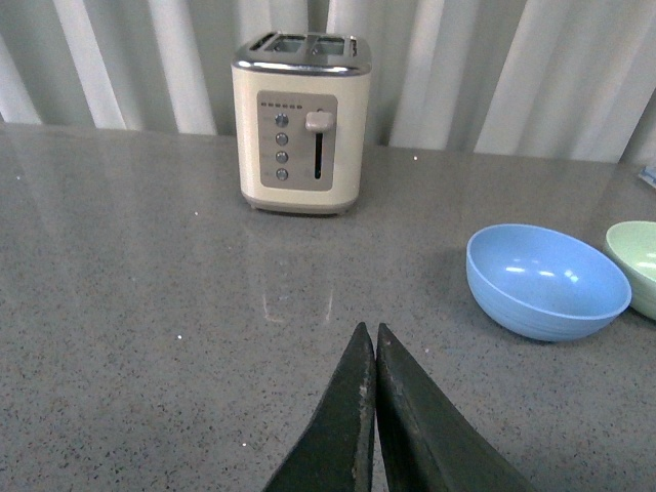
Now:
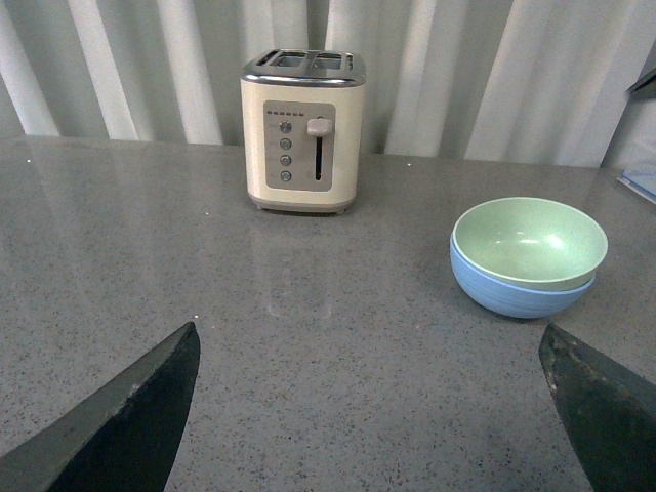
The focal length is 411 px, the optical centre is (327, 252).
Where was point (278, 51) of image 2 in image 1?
[274, 34]
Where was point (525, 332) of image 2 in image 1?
[547, 357]
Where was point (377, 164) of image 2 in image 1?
[381, 157]
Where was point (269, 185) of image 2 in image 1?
[263, 183]
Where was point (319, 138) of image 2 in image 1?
[319, 134]
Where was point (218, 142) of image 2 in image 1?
[211, 133]
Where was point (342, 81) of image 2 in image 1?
[345, 69]
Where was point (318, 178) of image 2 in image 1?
[317, 177]
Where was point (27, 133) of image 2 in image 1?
[6, 121]
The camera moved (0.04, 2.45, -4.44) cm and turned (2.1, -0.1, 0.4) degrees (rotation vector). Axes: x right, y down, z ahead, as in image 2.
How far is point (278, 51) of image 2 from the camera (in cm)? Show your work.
Same point in image 1: (274, 34)
Lens distortion: small
Corrected for the turn = (274, 34) rotated by (-2.1, 0.1, -0.4) degrees = (274, 53)
Shift in x = 274 - 278 = -4 px, too small to triangulate
Depth ≈ 64.6 cm
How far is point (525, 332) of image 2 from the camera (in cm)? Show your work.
Same point in image 1: (547, 357)
Lens distortion: small
Corrected for the turn = (547, 357) rotated by (-2.1, 0.1, -0.4) degrees = (551, 372)
Shift in y = 372 - 332 = 40 px
Pixels from centre = 372 - 252 = 120 px
Depth = (focal length · move down - pixels from centre · move ahead) / shift = (411 · 2.45 - 120 · (-4.44)) / 40 = (1006.95 - (-532.8)) / 40 = 1539.75 / 40 = 38.5 cm
